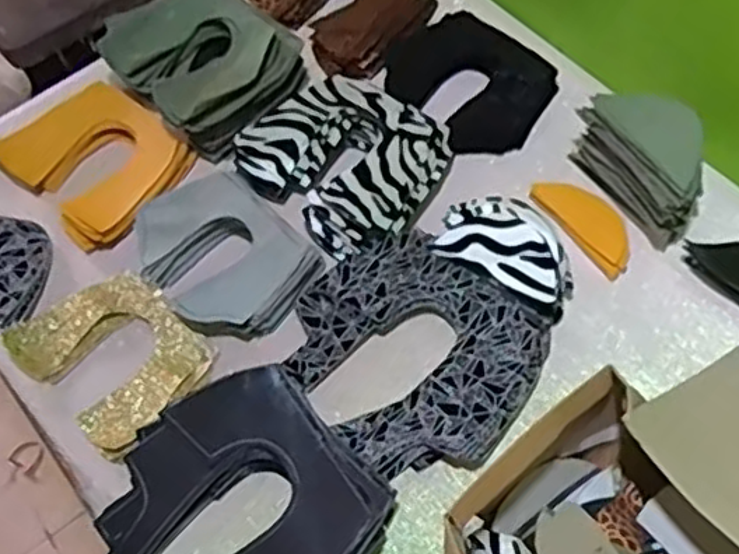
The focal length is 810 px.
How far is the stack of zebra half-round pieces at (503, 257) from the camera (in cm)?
67.4
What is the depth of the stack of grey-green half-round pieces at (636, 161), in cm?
68.9
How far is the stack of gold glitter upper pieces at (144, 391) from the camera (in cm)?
68.9
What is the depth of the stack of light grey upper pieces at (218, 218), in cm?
70.4
